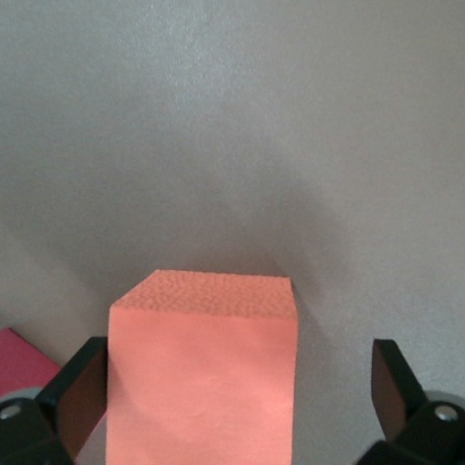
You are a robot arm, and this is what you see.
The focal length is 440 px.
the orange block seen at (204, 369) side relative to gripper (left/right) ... left
